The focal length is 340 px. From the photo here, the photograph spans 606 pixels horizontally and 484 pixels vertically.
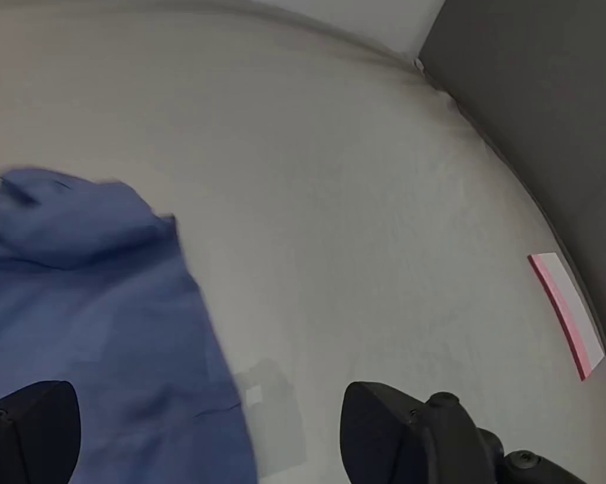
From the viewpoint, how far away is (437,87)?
0.909 m

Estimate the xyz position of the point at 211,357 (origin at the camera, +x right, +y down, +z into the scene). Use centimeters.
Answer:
(-4.7, 6.2, 16.7)

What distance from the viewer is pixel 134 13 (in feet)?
1.522

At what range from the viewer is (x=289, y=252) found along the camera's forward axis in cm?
25.3

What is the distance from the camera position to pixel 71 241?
0.151 meters

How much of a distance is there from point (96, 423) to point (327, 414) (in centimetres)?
13.0

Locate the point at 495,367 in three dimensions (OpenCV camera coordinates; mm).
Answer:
(193, 116, 283)

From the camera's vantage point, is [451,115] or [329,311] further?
[451,115]

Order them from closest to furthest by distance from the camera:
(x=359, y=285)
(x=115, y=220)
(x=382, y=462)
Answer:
(x=382, y=462) < (x=115, y=220) < (x=359, y=285)

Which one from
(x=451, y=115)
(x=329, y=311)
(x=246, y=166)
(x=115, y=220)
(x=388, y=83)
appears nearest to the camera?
(x=115, y=220)

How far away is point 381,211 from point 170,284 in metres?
0.232

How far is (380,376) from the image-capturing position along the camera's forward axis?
0.221 meters

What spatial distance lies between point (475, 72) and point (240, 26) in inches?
25.11

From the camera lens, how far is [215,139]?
0.302 meters

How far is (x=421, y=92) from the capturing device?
30.17 inches

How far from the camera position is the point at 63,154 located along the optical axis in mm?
215

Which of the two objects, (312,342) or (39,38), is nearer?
(312,342)

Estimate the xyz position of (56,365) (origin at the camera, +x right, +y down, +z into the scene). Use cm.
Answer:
(-12.8, 6.9, 13.6)

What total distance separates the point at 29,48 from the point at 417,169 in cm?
55.6

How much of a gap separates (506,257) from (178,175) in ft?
1.406

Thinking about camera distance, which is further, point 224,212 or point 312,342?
point 224,212

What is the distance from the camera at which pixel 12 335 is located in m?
0.125

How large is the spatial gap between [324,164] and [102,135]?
0.728ft
